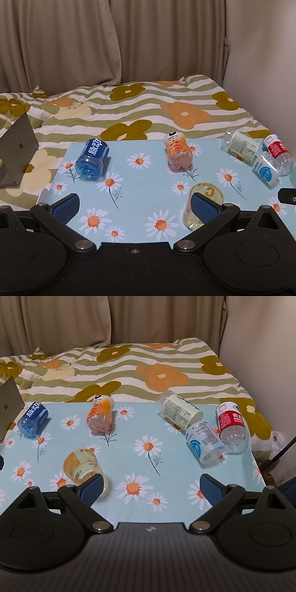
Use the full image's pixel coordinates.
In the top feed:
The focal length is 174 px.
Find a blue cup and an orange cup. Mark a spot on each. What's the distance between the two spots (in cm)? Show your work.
Blue cup: at (92, 159), depth ≈ 37.4 cm
Orange cup: at (176, 152), depth ≈ 38.5 cm
Offset across the image ≈ 18.9 cm
Depth offset = 38.5 - 37.4 = 1.1 cm
Straight-line distance = √(offset across the image² + depth offset²) = √(18.9² + 1.1²) = 18.9 cm
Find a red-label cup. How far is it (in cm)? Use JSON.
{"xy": [277, 150], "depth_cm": 36.9}
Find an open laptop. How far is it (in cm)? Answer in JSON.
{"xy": [15, 150], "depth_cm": 62.2}
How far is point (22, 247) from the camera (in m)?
0.050
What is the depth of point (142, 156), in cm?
45.8
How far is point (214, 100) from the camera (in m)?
1.070
